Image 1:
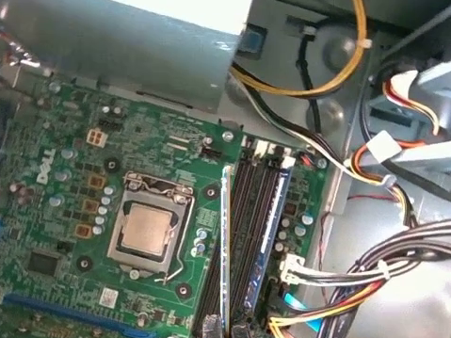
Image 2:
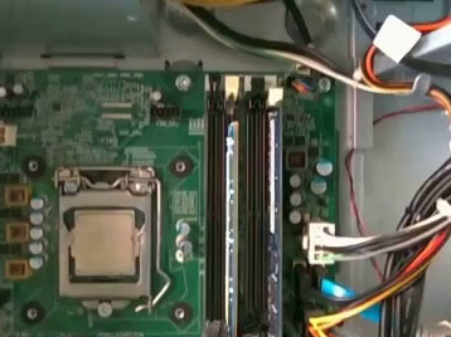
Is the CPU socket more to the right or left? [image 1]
left

